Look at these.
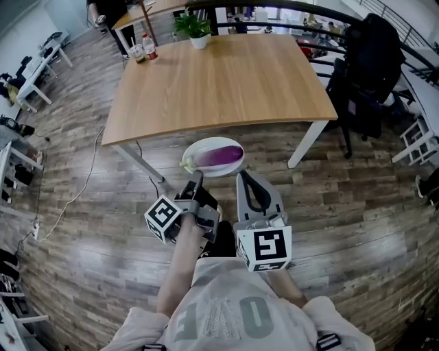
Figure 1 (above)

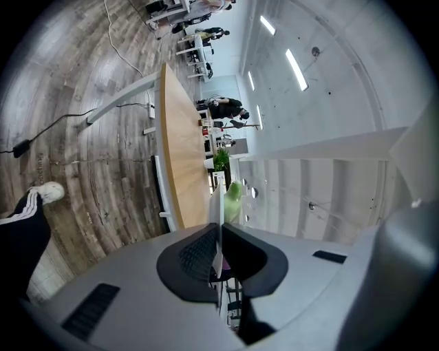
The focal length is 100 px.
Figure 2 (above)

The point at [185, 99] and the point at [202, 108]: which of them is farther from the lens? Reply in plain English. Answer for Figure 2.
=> In terms of distance to the camera, between the point at [185, 99] and the point at [202, 108] the larger belongs to the point at [202, 108].
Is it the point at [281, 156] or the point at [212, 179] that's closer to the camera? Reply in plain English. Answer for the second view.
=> In the depth comparison of the point at [281, 156] and the point at [212, 179], the closer one is the point at [212, 179].
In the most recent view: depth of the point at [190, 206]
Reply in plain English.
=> The point at [190, 206] has a depth from the camera of 52.2 cm.
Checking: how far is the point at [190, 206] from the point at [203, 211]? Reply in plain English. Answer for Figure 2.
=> The point at [203, 211] lies at a distance from the point at [190, 206] of about 25.9 cm.
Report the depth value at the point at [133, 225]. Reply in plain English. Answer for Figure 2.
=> From the lens, the point at [133, 225] is about 77.8 cm away.
